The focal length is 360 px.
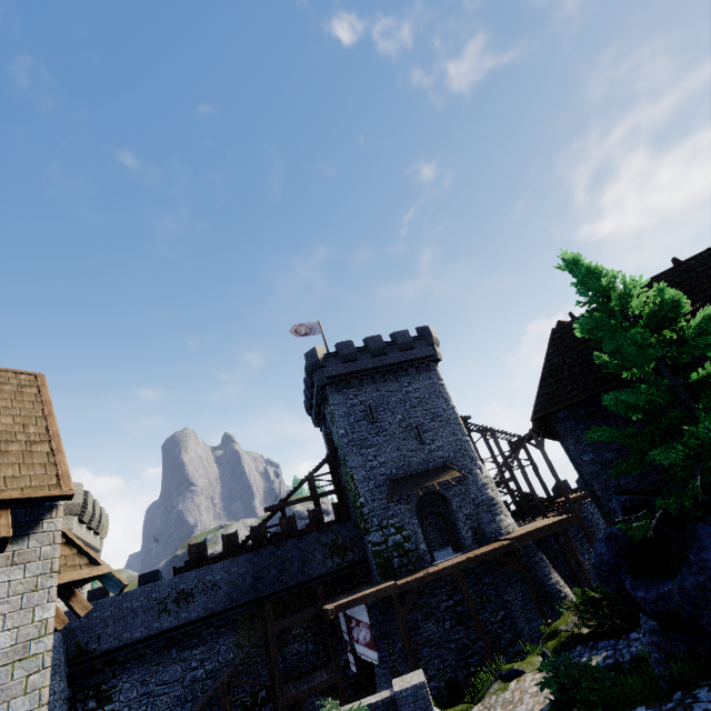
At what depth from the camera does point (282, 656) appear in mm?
21359

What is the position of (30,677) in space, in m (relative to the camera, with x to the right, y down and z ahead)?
(-4.10, 4.05, 4.48)

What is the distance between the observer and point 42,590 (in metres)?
4.94

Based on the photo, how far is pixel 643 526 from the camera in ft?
24.3

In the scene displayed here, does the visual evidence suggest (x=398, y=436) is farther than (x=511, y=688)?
Yes

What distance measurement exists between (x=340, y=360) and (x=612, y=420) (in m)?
20.1

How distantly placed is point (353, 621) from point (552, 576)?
13.1 metres

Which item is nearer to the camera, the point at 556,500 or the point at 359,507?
the point at 359,507

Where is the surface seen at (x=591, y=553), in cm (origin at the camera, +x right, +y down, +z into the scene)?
(1790, 1503, 2695)

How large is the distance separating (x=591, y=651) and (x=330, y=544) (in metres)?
15.7

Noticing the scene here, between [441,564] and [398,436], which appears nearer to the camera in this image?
[441,564]

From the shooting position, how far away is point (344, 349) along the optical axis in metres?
29.1

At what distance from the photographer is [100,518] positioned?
2692 centimetres

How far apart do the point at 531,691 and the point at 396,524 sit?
1200 centimetres

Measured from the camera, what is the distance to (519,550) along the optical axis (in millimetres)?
21484

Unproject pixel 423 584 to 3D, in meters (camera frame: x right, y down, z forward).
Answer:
(4.24, 14.23, 22.05)

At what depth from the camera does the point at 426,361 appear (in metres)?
30.2

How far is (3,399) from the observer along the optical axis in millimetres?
6539

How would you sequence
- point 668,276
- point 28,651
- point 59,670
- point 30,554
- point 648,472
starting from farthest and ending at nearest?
point 59,670 > point 668,276 > point 648,472 > point 30,554 > point 28,651

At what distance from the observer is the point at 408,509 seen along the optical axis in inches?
964

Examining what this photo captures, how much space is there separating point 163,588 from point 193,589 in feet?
5.66

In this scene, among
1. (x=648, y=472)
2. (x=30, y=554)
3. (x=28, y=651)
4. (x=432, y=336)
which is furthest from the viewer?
(x=432, y=336)

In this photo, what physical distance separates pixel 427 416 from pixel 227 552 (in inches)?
674
